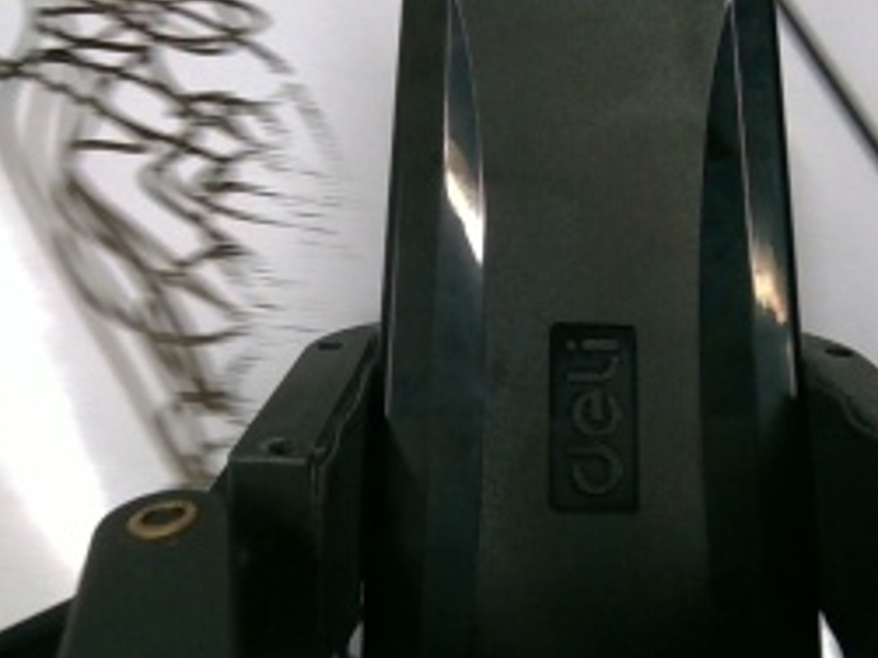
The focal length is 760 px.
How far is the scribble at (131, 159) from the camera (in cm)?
11.5
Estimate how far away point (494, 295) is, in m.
0.078
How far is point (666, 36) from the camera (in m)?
0.085
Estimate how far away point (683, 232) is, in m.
0.080
